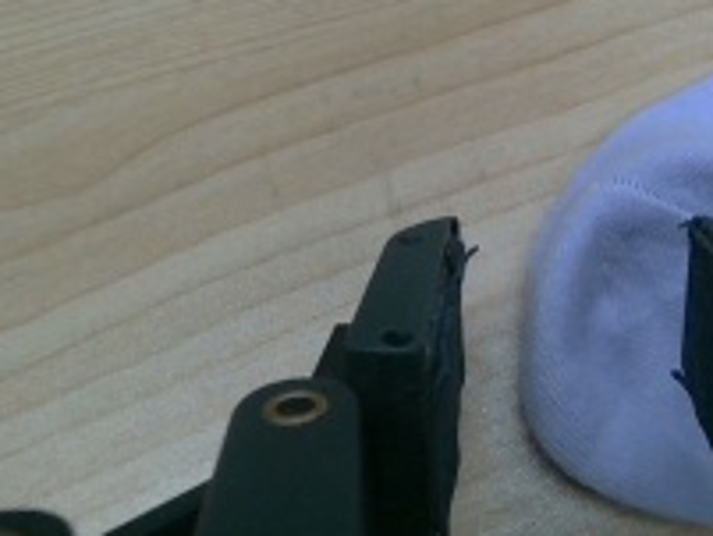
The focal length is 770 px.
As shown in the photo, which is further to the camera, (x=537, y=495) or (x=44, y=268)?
(x=44, y=268)

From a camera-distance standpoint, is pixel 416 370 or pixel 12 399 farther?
pixel 12 399

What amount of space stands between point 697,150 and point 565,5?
6.1cm

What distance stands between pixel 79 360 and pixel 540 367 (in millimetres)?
74

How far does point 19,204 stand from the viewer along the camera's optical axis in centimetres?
14.6

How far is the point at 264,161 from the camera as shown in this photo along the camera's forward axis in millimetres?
141

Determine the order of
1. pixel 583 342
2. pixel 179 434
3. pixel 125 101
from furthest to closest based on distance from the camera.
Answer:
1. pixel 125 101
2. pixel 179 434
3. pixel 583 342

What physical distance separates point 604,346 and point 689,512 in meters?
0.03

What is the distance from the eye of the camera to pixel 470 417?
4.67 inches

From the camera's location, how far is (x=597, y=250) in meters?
0.09

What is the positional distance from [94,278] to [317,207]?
0.04 metres

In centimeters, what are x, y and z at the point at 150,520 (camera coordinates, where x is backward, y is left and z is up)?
(-7.2, 1.7, -2.2)

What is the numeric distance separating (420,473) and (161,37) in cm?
11.0

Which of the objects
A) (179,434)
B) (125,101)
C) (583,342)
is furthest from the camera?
(125,101)

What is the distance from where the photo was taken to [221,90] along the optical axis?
148mm

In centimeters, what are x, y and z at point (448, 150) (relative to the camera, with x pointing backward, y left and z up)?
(-13.6, -1.7, 2.1)

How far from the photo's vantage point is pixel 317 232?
0.441 feet

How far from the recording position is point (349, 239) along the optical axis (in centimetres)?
13.3

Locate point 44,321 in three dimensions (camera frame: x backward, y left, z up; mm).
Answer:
(-137, 50, -8)

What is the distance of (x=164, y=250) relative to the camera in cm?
13.8

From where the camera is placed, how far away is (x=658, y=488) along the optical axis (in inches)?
4.21

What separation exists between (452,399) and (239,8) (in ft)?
0.32
